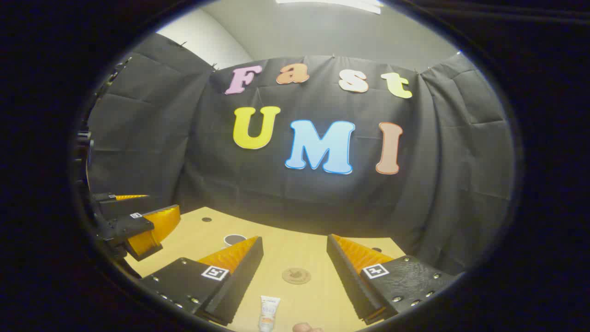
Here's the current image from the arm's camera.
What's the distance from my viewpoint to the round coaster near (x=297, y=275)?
About 14.8 inches
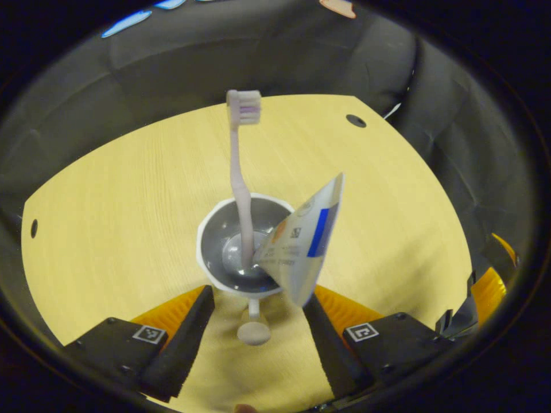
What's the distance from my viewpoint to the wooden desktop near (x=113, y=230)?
About 8.1 inches
